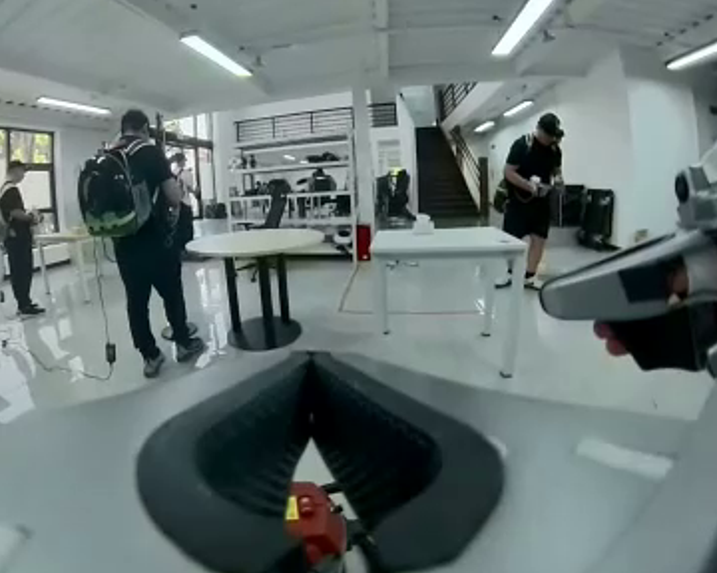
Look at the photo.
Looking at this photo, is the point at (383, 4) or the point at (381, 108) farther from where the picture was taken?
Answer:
point at (381, 108)
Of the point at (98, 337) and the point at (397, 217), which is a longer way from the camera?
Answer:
point at (397, 217)
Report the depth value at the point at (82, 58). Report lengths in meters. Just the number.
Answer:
1.86
